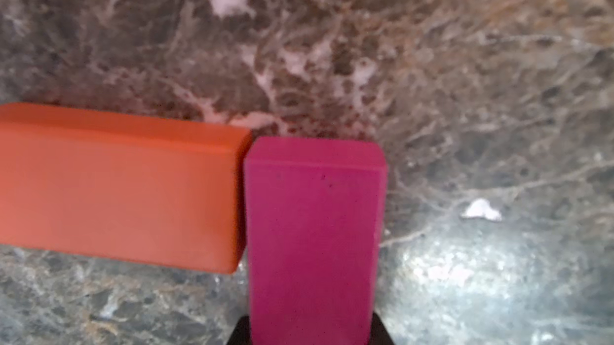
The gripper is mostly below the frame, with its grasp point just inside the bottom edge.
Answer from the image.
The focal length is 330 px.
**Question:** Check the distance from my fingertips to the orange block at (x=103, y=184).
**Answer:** About 0.066 meters.

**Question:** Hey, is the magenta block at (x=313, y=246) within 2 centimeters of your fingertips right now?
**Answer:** No

